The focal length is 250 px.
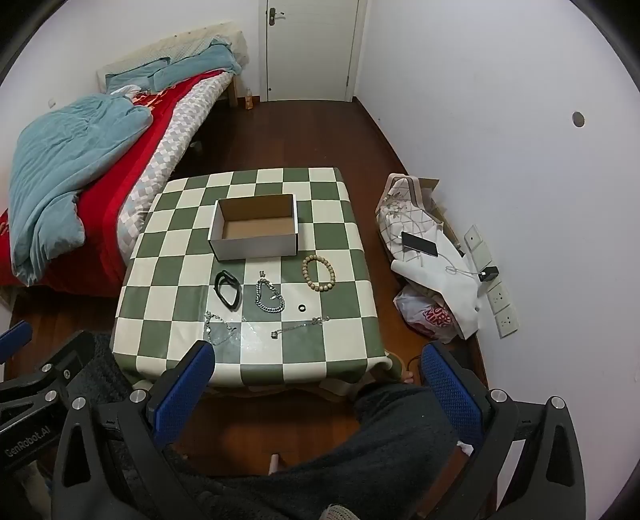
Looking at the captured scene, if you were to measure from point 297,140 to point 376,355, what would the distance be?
1.60 metres

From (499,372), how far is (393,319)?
1.584ft

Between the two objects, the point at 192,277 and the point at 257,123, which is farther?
the point at 257,123

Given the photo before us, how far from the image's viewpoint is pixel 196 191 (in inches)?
24.20

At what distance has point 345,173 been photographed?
1.39m

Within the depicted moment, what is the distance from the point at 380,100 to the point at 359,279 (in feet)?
5.64

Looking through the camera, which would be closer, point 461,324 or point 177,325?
point 177,325

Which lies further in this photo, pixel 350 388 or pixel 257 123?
pixel 257 123

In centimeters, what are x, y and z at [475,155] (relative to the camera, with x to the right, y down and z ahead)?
(60.8, -45.2, 73.5)

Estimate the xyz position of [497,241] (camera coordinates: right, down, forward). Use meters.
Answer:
(0.631, -0.105, 0.696)

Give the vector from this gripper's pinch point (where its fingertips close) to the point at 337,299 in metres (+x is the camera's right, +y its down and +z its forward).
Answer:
(0.035, 0.018, 0.346)

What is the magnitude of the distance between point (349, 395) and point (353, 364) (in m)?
0.15

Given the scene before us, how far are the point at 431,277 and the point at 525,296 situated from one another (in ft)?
1.12

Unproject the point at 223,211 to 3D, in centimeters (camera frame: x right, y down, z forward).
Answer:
(-22.1, -14.0, 53.1)

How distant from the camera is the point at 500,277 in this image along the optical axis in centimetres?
69.3

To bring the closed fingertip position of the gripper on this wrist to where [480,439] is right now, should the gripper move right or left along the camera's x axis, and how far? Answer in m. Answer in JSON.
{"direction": "right", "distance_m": 0.050}

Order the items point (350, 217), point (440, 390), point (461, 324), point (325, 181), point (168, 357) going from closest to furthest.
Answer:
point (440, 390), point (168, 357), point (350, 217), point (325, 181), point (461, 324)

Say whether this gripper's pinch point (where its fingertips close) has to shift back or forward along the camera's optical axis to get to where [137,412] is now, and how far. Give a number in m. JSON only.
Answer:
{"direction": "back", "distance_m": 0.076}

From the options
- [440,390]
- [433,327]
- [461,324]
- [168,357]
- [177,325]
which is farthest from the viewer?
[433,327]

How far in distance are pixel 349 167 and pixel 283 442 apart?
1468 mm

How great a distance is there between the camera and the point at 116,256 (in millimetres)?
539

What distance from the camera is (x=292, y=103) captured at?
1996 mm

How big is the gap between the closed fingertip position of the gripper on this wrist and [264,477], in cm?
34.1

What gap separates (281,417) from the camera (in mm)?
709

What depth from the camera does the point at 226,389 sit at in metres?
0.42

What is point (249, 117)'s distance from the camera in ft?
5.86

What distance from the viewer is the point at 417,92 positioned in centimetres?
102.2
